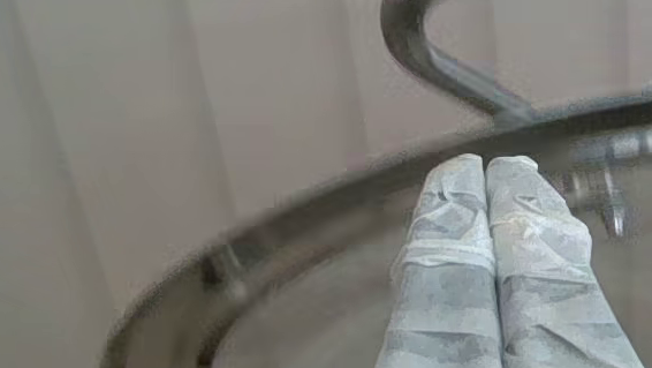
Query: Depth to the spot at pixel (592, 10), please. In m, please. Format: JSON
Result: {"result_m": 0.37}
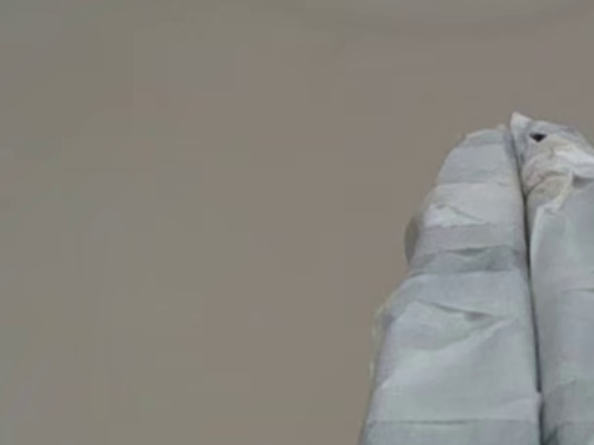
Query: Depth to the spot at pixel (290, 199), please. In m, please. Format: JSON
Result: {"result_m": 0.30}
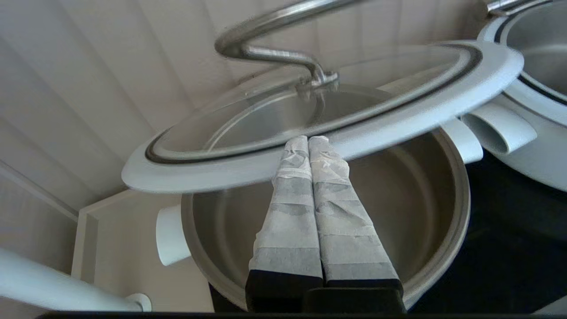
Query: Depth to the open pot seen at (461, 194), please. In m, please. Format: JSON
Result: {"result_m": 0.28}
